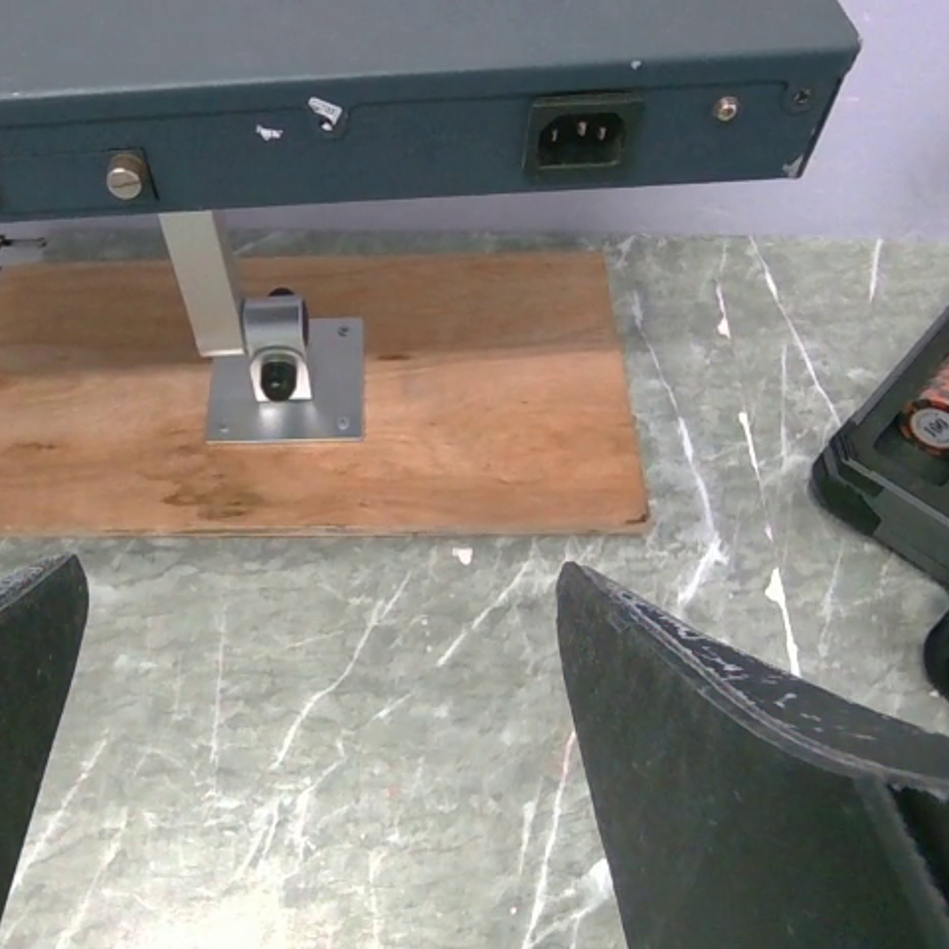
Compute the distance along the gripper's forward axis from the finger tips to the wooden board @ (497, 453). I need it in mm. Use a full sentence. For the fingertips to be even with the wooden board @ (497, 453), the arm must advance 265 mm.
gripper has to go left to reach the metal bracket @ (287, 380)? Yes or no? yes
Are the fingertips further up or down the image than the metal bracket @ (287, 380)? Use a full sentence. In the image, the fingertips appear further down.
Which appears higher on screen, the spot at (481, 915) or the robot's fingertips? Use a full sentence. The robot's fingertips are higher in the picture.
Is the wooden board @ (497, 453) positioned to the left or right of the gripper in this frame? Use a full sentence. Relative to my fingers, the wooden board @ (497, 453) is on my right.
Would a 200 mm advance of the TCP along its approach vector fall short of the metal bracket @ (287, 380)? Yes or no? yes
